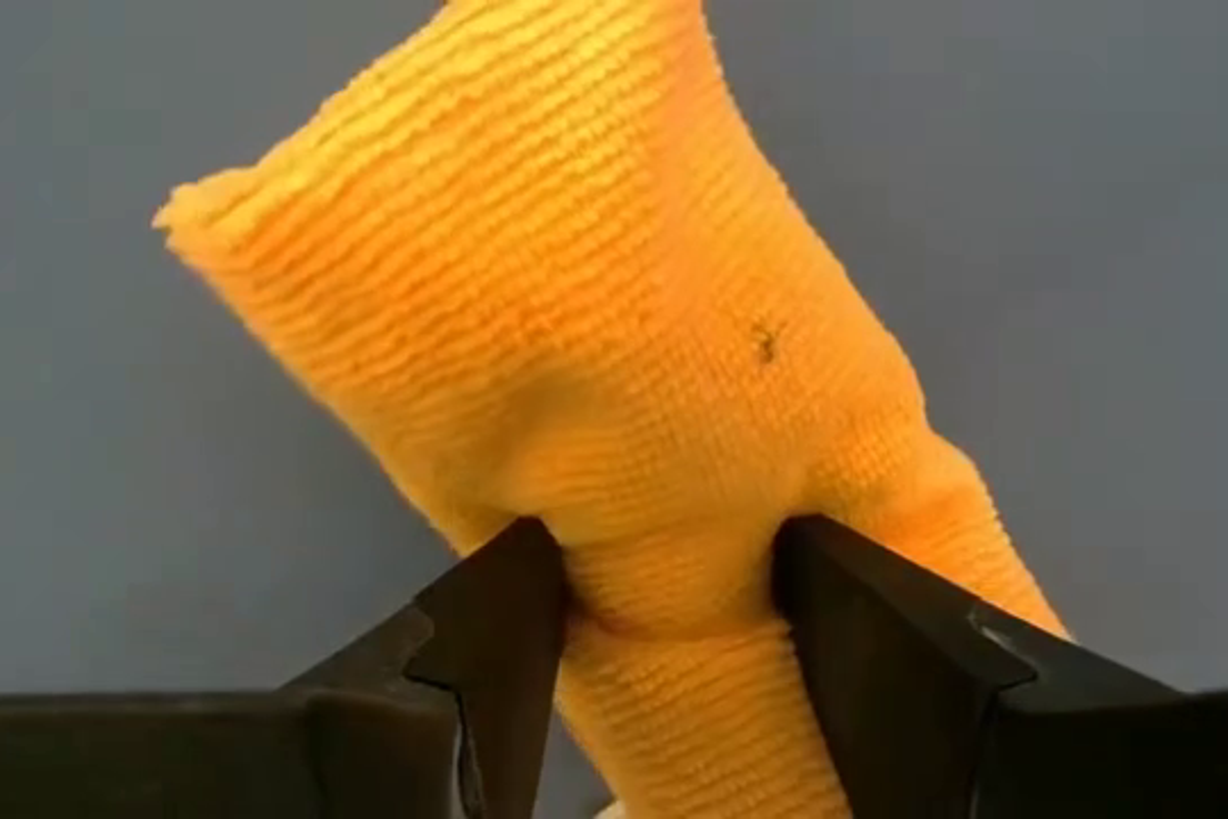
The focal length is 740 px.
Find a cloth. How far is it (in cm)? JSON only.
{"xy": [515, 253], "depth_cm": 8.1}
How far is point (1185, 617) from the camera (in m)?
0.112
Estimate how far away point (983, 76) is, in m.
0.100
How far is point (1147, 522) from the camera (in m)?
0.109
